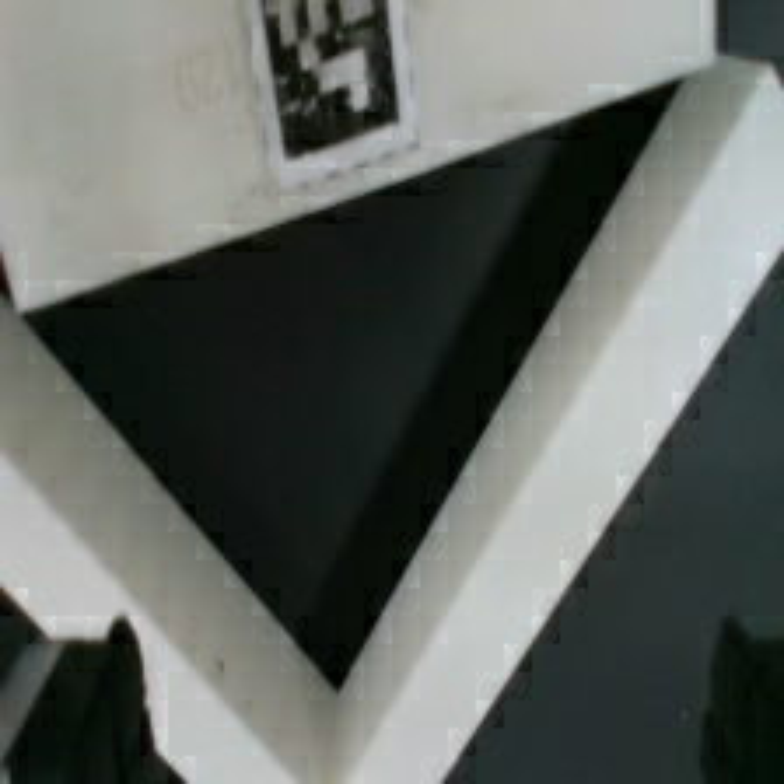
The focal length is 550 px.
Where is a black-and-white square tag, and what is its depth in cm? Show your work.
Pixel: (334, 75)
Endpoints: (262, 94), (409, 80)
Apparent size = √((409 − 262)² + (94 − 80)²) = 148 px
Physical size ≈ 2.4 cm
Depth = focal length × physical size / apparent size = 550 × 2.4 / 148 = 8.9 cm
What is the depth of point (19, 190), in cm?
9.4
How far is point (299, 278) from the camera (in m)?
0.15
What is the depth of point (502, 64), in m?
0.09
